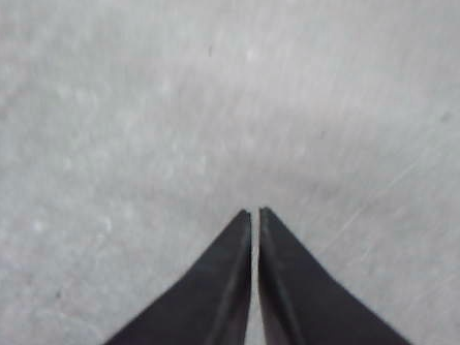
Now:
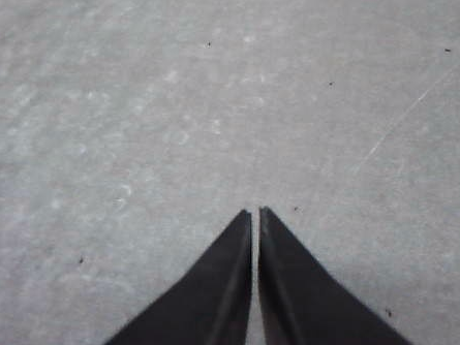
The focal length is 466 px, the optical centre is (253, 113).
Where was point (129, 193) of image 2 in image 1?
[109, 229]
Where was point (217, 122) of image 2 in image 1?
[203, 159]
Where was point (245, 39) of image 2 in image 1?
[248, 54]
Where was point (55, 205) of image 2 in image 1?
[38, 227]
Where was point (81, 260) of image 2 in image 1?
[58, 296]
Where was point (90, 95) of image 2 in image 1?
[80, 93]
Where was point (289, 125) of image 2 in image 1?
[273, 179]
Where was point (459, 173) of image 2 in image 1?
[416, 270]
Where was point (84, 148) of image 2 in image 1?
[69, 163]
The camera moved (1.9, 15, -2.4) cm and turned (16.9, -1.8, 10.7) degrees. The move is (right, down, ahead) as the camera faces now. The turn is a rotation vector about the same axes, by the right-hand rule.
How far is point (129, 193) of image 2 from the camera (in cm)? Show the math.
Match in image 1: (109, 229)
Lens distortion: small
Corrected for the turn = (109, 229) rotated by (-16.9, 1.8, -10.7) degrees = (147, 417)
Disparity in y = 417 - 193 = 224 px
Pixels from centre = 417 - 113 = 304 px
Depth = (focal length * move down - pixels from centre * move ahead) / disparity = (466 * 15 - 304 * (-2.4)) / 224 = (6990 - (-729.6)) / 224 = 7719.6 / 224 = 34.5 cm
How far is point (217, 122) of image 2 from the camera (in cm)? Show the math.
Match in image 1: (203, 159)
Lens distortion: small
Corrected for the turn = (203, 159) rotated by (-16.9, 1.8, -10.7) degrees = (238, 313)
Disparity in y = 313 - 122 = 191 px
Pixels from centre = 313 - 113 = 200 px
Depth = (focal length * move down - pixels from centre * move ahead) / disparity = (466 * 15 - 200 * (-2.4)) / 191 = (6990 - (-480)) / 191 = 7470 / 191 = 39.1 cm
